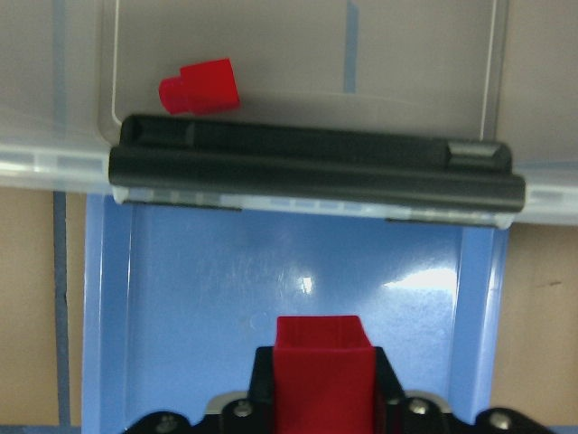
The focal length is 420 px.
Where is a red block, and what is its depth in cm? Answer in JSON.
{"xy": [203, 89], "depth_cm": 31.0}
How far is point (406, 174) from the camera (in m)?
0.184
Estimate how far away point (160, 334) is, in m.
0.359
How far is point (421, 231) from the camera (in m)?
0.364
